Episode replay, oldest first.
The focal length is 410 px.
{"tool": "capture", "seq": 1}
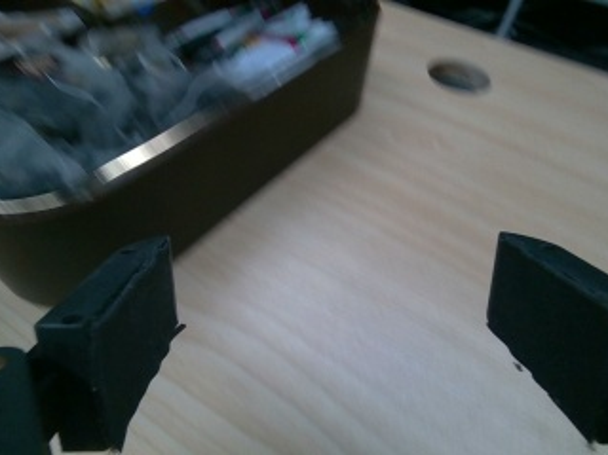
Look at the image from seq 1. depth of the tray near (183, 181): 6.7 in
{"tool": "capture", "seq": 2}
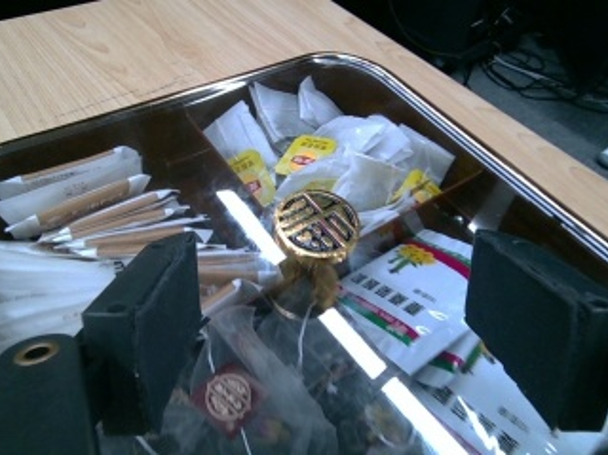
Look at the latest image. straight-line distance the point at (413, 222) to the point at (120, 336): 6.9 in
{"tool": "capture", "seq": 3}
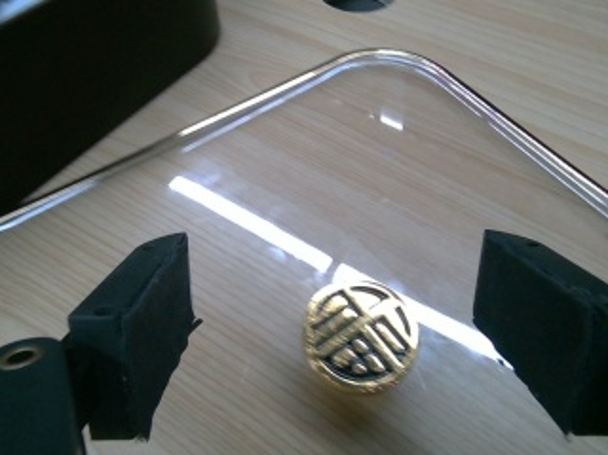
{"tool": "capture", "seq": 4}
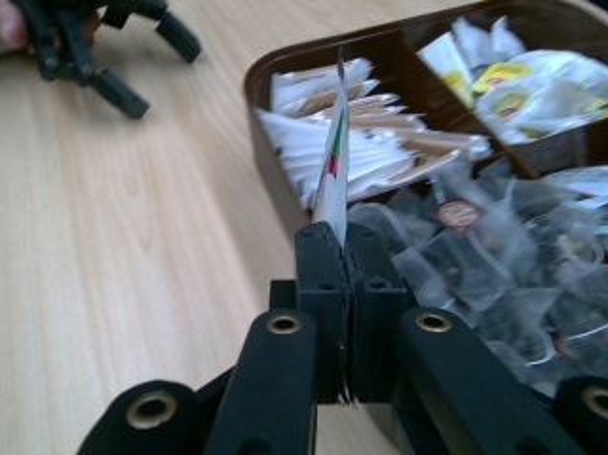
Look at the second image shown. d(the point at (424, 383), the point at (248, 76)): 7.5 in
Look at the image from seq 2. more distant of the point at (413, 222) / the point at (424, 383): The point at (413, 222)
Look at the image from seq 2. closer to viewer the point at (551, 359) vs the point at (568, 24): The point at (551, 359)
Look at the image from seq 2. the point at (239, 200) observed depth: 8.1 in
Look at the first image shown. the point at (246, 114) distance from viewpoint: 7.1 in
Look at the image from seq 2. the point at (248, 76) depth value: 9.7 in
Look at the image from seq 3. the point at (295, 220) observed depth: 6.7 in
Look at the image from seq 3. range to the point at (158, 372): 3.0 in
